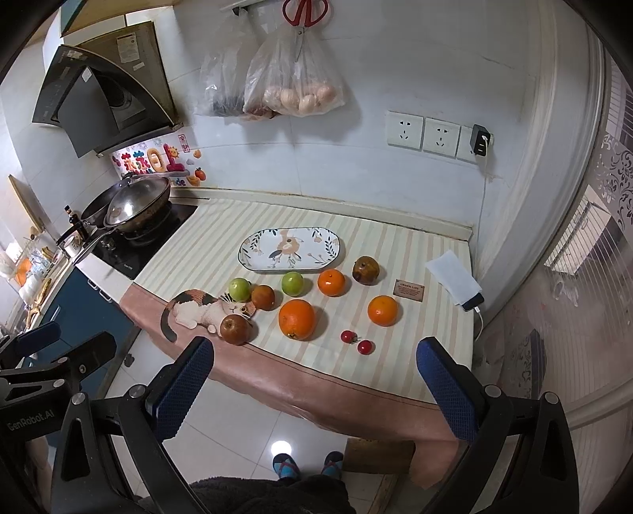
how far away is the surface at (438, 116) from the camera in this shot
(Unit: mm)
432
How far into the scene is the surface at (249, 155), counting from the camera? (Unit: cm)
72.3
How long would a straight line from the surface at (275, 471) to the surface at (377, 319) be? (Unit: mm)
982
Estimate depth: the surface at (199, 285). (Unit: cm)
62.9
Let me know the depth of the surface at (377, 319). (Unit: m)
0.490
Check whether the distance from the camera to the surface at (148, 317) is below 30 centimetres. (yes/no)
no
